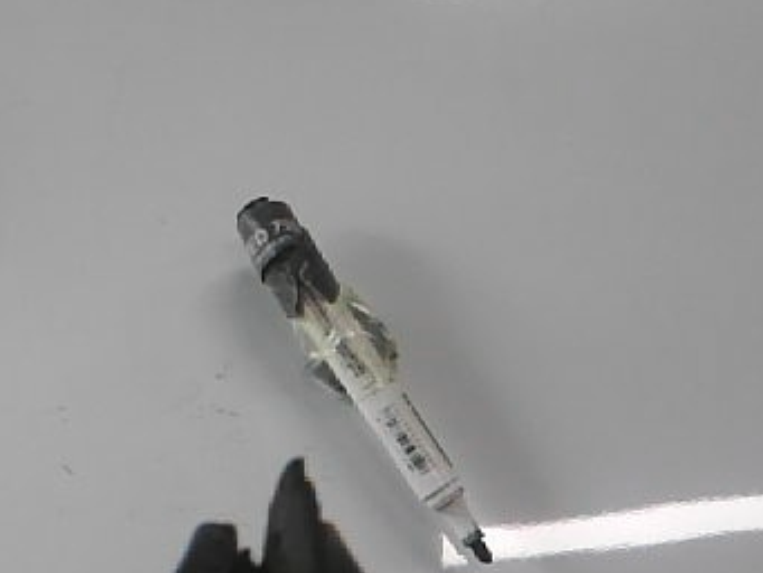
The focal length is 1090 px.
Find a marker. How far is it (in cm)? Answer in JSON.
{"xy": [350, 350], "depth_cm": 35.1}
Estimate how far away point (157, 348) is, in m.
0.384
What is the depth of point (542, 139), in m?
0.388
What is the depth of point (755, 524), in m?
0.347
